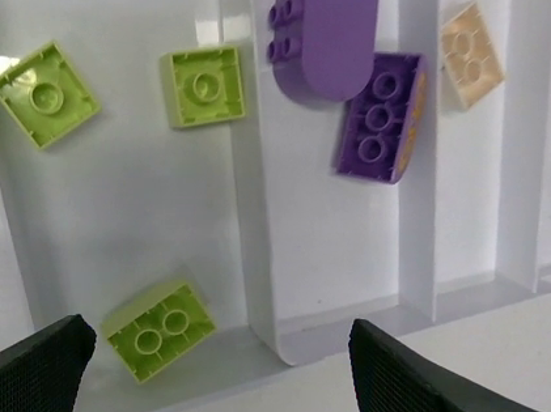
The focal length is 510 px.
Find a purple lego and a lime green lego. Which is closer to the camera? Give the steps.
Purple lego: pixel (323, 13), depth ~ 22.6 cm
Lime green lego: pixel (42, 90), depth ~ 20.6 cm
Depths: 20.6 < 22.6
Answer: lime green lego
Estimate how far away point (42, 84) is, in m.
0.205
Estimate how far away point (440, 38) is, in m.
0.254
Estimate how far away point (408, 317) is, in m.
0.304
